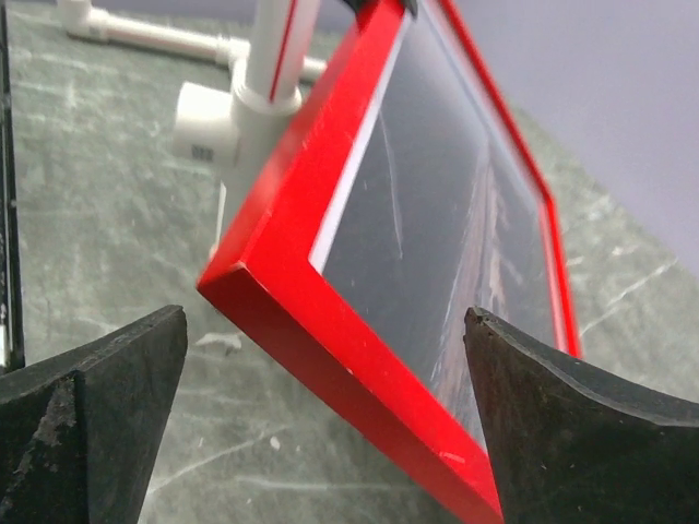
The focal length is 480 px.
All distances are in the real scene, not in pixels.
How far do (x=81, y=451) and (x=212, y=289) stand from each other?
5.0 centimetres

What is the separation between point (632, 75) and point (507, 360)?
26.70 inches

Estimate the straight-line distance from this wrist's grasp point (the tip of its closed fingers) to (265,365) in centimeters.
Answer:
20.7

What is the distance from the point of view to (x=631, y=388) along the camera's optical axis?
0.284 ft

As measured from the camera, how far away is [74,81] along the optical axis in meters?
0.482

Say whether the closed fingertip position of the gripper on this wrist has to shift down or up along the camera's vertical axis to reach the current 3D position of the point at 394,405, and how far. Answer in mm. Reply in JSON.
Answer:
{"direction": "down", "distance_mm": 29}

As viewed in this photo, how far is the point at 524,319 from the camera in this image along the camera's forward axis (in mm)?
343

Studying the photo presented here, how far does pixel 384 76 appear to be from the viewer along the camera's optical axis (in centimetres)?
24.2

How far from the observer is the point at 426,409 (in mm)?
171

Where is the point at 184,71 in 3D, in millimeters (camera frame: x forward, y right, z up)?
(554, -196, 225)

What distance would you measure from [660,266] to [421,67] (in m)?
0.463

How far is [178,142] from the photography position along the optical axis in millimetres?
231

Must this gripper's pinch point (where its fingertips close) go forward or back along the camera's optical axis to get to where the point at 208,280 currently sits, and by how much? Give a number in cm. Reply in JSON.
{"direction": "back", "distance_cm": 2.2}

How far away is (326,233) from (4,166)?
36.7 centimetres

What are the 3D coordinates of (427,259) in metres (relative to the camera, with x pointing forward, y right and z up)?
(0.230, 0.038, 0.001)

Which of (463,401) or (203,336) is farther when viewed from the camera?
(203,336)

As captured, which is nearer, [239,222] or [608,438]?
[608,438]

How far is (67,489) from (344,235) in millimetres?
108

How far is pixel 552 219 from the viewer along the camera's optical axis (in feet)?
1.719

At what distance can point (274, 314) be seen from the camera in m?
0.131

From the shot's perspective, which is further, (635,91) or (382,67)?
(635,91)

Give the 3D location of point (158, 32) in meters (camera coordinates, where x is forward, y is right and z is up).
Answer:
(0.549, -0.225, 0.271)

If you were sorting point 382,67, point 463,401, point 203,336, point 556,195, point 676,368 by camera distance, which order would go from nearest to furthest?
1. point 463,401
2. point 382,67
3. point 203,336
4. point 676,368
5. point 556,195

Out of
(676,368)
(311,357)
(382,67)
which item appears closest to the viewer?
(311,357)

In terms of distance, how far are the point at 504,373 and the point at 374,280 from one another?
0.072m

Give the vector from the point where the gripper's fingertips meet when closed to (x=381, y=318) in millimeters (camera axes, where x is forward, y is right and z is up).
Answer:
(24, 20, -2)

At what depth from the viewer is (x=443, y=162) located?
29.3cm
